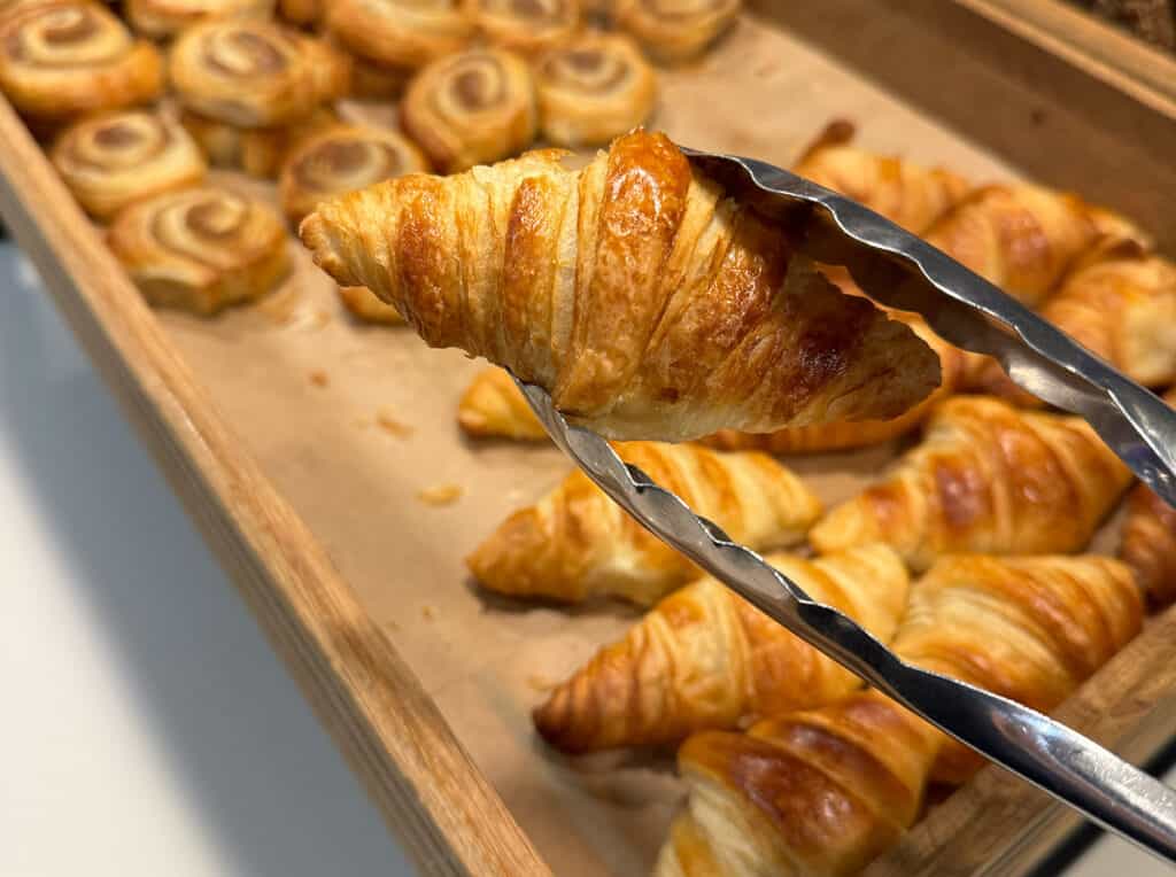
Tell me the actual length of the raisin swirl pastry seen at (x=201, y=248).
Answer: In the real world, the longest dimension of the raisin swirl pastry seen at (x=201, y=248) is about 6.3 centimeters.
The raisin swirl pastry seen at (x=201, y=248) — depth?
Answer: The distance between the lens and the raisin swirl pastry seen at (x=201, y=248) is 57.4 centimeters.
